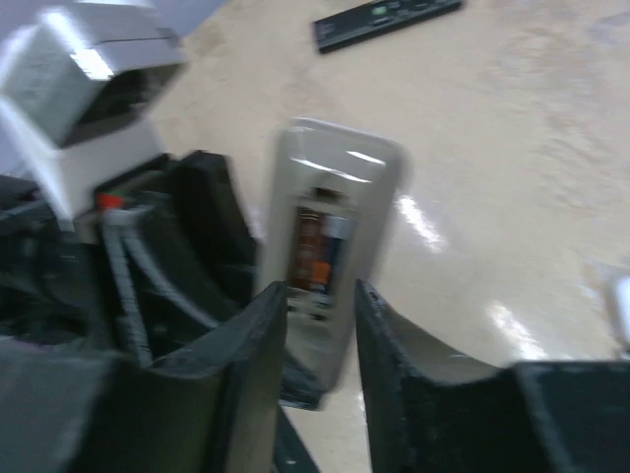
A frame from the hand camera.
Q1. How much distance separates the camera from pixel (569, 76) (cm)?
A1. It's 33.0 centimeters away.

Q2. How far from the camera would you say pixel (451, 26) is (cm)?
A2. That's 37.5 centimeters.

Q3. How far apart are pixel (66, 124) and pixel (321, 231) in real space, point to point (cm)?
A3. About 8.9 centimeters.

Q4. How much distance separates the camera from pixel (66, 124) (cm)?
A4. Approximately 11.9 centimeters.

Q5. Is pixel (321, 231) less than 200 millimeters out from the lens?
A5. yes

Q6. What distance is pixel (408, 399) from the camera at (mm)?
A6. Maybe 64 millimeters.

